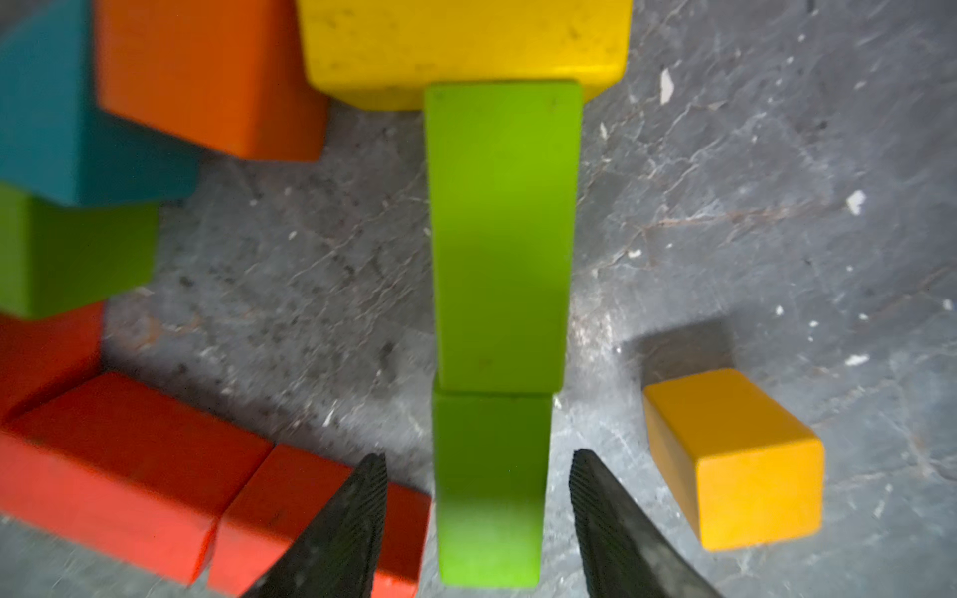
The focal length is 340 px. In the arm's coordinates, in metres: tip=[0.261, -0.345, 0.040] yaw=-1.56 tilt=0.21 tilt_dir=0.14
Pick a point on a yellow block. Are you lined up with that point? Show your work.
Yellow block: at (739, 459)
Going straight down, the gripper lands at: (478, 479)
Error right in the picture ≈ 0.061 m
Error up in the picture ≈ 0.016 m
Picture right, in the arm's axes = (cos(yaw), sin(yaw)) = (cos(-1.56), sin(-1.56)) = (0.011, -1.000)
Picture up, in the arm's axes = (-sin(yaw), cos(yaw)) = (1.000, 0.011)
Move = error right · picture right + error up · picture up = 0.061 · (0.011, -1.000) + 0.016 · (1.000, 0.011) = (0.017, -0.061) m
Target = tip + move = (0.261, -0.345) + (0.017, -0.061) = (0.278, -0.406) m
Length of the move = √(0.017² + (-0.061)²) = 0.063 m
Lined up (within 0.02 m)? 0.063 ≥ 0.02, so no
